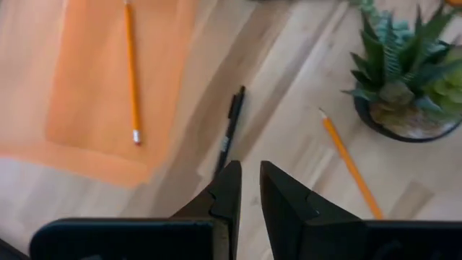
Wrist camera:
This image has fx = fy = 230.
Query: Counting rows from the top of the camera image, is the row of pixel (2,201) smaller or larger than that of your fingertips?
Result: larger
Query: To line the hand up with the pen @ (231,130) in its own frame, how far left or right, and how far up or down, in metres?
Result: left 0.012m, then down 0.042m
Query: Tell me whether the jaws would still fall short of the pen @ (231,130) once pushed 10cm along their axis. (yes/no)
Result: yes
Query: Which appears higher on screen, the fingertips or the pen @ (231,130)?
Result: the pen @ (231,130)
